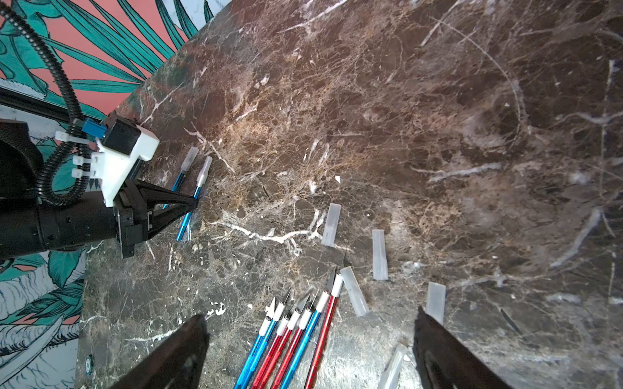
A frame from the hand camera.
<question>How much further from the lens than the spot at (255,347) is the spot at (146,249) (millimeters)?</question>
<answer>167 millimeters</answer>
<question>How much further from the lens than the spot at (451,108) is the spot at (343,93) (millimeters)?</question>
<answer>53 millimeters</answer>
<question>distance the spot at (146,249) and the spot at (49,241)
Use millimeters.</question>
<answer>222 millimeters</answer>
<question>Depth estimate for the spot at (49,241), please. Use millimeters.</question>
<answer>215 millimeters</answer>
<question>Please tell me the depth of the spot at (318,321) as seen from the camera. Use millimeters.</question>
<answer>223 millimeters</answer>
